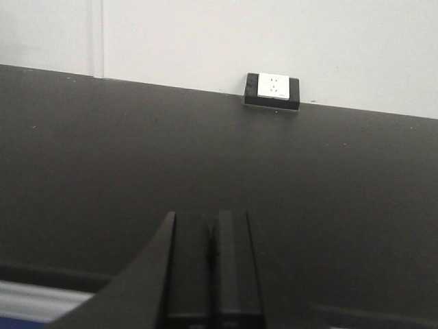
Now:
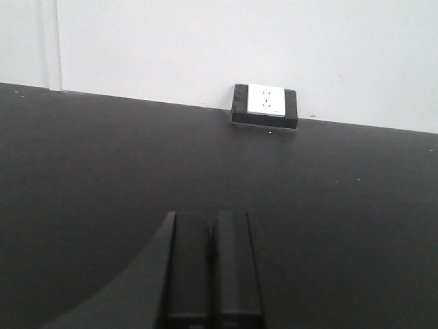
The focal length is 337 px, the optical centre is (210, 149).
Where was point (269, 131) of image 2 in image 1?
[276, 111]
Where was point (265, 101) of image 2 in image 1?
[272, 87]
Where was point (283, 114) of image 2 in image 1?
[287, 98]
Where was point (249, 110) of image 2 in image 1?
[259, 94]
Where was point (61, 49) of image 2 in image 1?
[105, 43]
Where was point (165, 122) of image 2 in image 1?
[190, 102]
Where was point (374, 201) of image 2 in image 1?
[354, 158]
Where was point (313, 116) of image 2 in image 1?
[314, 101]
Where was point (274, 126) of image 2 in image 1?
[279, 107]
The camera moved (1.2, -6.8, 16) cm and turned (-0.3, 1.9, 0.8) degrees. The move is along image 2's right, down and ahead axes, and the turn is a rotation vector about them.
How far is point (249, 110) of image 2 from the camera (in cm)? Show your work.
Match in image 1: (259, 94)
Lens distortion: small
Corrected for the turn = (259, 94) rotated by (0.3, -1.9, -0.8) degrees = (247, 92)
Disparity in y = 92 - 110 = -18 px
Pixels from centre = 92 - 149 = -57 px
Depth = (focal length * move down - pixels from centre * move ahead) / disparity = (337 * (-6.8) - (-57) * 16) / (-18) = (-2291.6 - (-912)) / (-18) = -1379.6 / (-18) = 76.6 cm
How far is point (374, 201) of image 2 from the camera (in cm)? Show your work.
Match in image 1: (354, 158)
Lens distortion: small
Corrected for the turn = (354, 158) rotated by (0.3, -1.9, -0.8) degrees = (341, 154)
Disparity in y = 154 - 201 = -47 px
Pixels from centre = 154 - 149 = 5 px
Depth = (focal length * move down - pixels from centre * move ahead) / disparity = (337 * (-6.8) - 5 * 16) / (-47) = (-2291.6 - 80) / (-47) = -2371.6 / (-47) = 50.5 cm
